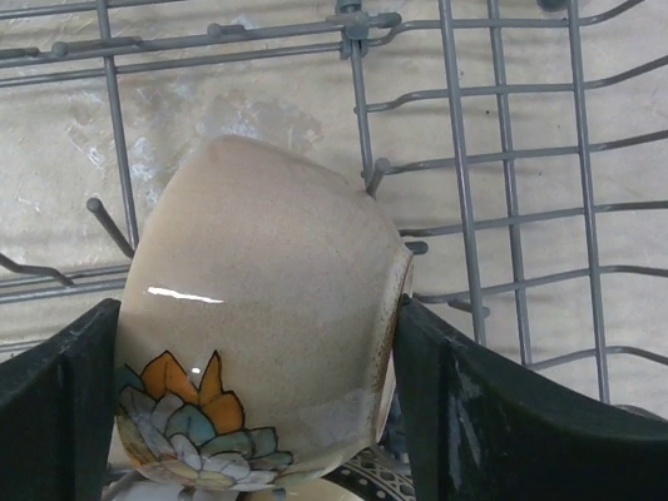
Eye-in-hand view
[request] From the camera's viewpoint, is the painted flower at pixel x=191, y=431 closer in than point x=401, y=145? Return a boolean.
[reply] true
[request] Range to point x=451, y=75? A rough figure will do.
[reply] approx. 25 cm
[request] How far into the scene is point x=287, y=331, counting from the camera? A rough figure will do.
[reply] approx. 13 cm
[request] How far away from the viewer does point x=278, y=449 sit? A rough figure will do.
[reply] approx. 13 cm
[request] Point x=218, y=292 is how far from the camera? A rough figure will do.
[reply] approx. 12 cm
[request] Which object, point x=573, y=98 or point x=19, y=363, has more distance to the camera?
[reply] point x=573, y=98
